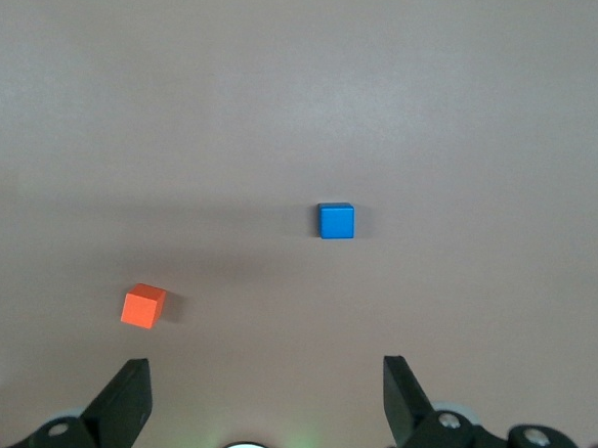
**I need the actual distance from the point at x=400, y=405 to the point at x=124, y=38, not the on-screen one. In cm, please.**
The estimated distance from the point at x=124, y=38 to the point at x=400, y=405 is 64.6 centimetres.

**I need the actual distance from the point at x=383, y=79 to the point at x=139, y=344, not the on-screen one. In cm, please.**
The estimated distance from the point at x=139, y=344 to the point at x=383, y=79 is 59.7 centimetres.

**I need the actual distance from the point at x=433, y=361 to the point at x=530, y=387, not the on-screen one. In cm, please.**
The estimated distance from the point at x=530, y=387 to the point at x=433, y=361 is 18.6 centimetres.

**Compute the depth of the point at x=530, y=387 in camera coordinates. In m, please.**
From where the picture was taken, the point at x=530, y=387 is about 0.712 metres away.

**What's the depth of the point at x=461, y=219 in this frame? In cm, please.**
In this image, the depth of the point at x=461, y=219 is roughly 65.2 centimetres.

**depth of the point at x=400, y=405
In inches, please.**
In camera coordinates, the point at x=400, y=405 has a depth of 4.9 inches.

